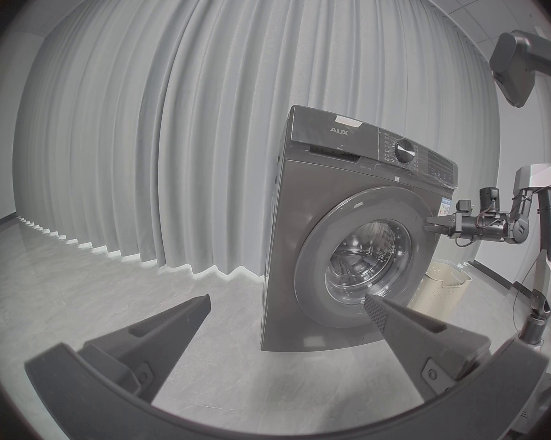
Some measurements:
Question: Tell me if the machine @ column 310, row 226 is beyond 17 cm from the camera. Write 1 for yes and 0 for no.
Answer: 1

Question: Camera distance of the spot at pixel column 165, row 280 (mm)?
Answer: around 858 mm

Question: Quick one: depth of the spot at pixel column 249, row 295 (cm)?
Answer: around 87.6 cm

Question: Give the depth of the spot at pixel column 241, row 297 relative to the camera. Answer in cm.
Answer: around 85.5 cm

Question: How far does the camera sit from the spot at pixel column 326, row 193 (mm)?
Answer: around 361 mm

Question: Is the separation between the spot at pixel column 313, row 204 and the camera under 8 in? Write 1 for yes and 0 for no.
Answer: 0

